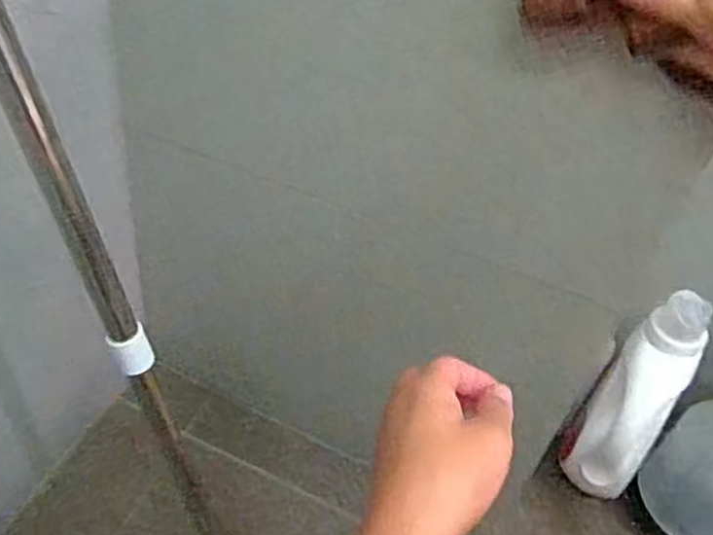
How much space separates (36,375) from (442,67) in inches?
21.32

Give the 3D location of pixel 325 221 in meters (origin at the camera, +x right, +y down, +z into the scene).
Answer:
(-0.032, -0.047, 0.724)

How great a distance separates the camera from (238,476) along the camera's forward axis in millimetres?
872

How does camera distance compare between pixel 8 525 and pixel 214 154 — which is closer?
pixel 214 154

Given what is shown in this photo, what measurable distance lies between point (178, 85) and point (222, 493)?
1.553ft

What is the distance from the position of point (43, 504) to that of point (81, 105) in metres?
0.456

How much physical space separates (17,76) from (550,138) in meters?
0.368

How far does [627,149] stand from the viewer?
531 millimetres

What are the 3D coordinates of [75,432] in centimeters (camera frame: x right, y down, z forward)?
(-33.5, 19.5, 86.4)

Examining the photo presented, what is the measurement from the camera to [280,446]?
0.933 metres

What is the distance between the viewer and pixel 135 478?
88.1 centimetres

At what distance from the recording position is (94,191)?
0.791 metres

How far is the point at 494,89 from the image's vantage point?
0.549 m

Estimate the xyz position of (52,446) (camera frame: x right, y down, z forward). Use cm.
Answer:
(-35.1, 20.5, 83.5)

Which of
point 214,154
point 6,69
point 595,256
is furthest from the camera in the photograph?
point 214,154

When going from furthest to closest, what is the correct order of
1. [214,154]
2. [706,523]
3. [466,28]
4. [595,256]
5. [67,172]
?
[706,523], [214,154], [595,256], [466,28], [67,172]

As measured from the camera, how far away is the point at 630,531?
0.925 metres

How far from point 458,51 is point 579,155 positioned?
11.8 cm

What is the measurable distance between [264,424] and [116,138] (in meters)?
0.403

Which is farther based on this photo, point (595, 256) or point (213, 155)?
point (213, 155)

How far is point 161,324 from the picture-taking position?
0.895 m

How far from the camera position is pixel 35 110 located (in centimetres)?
38.2

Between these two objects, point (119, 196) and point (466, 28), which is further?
point (119, 196)
